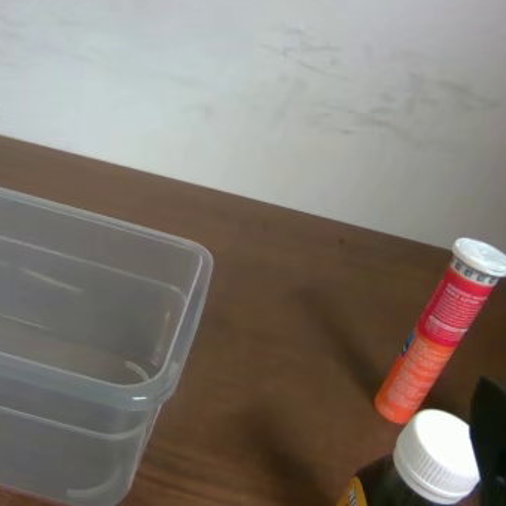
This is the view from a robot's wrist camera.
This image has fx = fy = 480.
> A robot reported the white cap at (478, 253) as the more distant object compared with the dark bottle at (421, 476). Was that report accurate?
yes
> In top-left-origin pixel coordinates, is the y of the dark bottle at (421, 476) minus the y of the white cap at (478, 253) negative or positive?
positive
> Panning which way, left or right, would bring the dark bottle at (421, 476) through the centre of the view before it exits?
right
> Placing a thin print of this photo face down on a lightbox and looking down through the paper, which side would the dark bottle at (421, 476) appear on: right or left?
left
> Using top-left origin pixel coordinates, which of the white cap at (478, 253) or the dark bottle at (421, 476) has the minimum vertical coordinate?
the white cap
